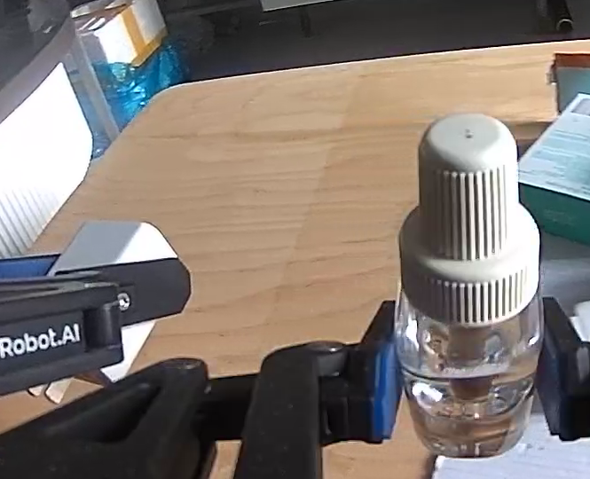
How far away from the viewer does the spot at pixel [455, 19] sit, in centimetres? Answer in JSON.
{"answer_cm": 147.9}
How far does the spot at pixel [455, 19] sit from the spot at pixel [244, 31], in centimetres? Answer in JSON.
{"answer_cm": 60.9}
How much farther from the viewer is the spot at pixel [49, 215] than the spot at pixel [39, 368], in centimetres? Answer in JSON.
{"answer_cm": 65.9}
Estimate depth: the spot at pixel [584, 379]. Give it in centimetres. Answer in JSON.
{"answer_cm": 9.4}
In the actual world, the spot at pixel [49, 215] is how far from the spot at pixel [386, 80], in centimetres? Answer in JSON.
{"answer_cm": 48.1}
